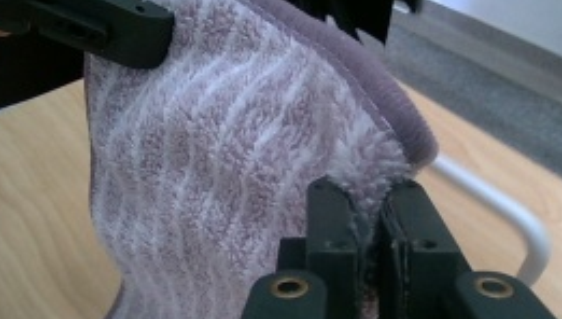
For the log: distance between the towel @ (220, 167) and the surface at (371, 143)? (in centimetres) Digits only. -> 6.0
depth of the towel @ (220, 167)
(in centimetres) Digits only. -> 14.3
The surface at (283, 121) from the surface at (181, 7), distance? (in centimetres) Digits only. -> 7.0
